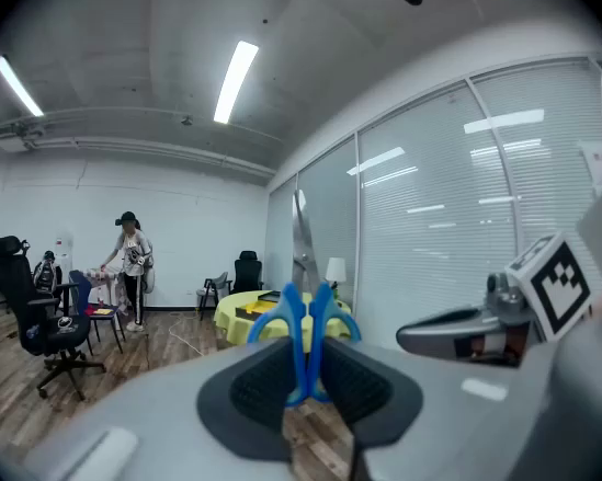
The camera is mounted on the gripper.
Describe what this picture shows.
A gripper holds a pair of blue-handled scissors in a room with a wood-look floor, office chairs, a round table with a yellow-green cover, a person in a dark cap and large glass panels with blinds.
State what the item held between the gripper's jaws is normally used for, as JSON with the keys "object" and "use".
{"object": "scissors", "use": "cutting paper, fabric and other thin materials"}
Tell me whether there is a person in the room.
Yes, there is.
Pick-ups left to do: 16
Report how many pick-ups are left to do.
There are 16 pick-ups left to do.
Which one's nearer, the spot at pixel (236, 199) or the spot at pixel (317, 346)?
spot at pixel (317, 346)
Report the depth value at the spot at pixel (324, 173). In meters, please. Just the number.
1.94
